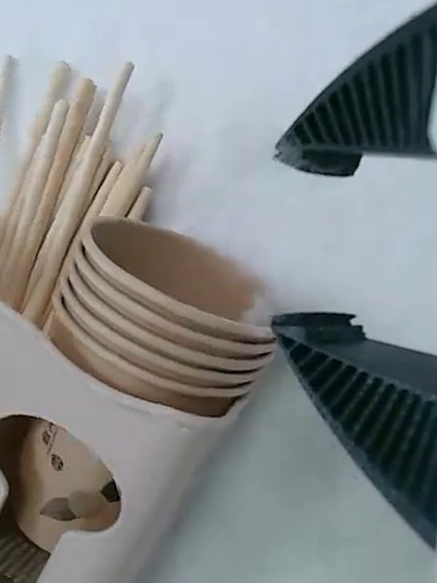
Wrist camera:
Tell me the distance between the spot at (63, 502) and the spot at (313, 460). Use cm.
11.0 cm
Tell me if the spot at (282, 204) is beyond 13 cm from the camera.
yes
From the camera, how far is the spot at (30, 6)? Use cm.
22.7 cm
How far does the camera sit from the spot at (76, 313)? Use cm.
15.0 cm
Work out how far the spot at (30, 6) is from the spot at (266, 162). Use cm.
11.5 cm
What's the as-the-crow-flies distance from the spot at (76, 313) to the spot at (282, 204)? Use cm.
10.3 cm
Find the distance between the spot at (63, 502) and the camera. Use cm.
16.2 cm
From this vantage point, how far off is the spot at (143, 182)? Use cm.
22.2 cm
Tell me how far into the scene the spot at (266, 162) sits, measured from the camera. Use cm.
22.0 cm
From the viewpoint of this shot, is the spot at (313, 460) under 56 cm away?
yes
